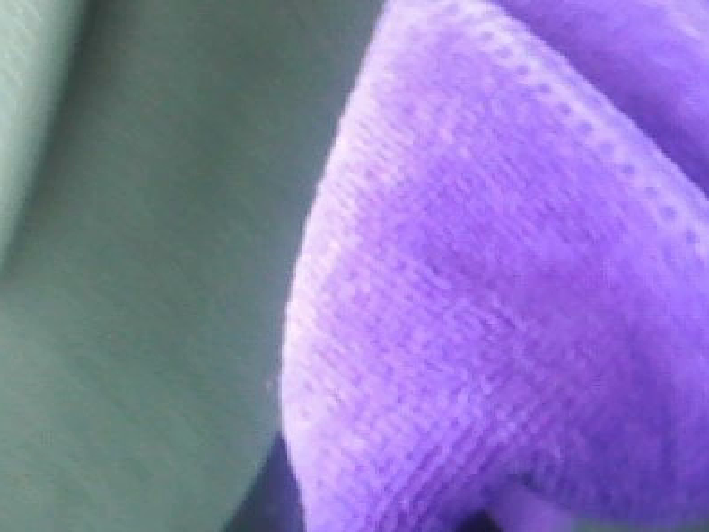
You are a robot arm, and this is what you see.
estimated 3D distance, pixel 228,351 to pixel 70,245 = 11.7 cm
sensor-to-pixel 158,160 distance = 43.1 cm
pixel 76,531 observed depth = 43.8 cm
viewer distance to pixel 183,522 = 40.4 cm
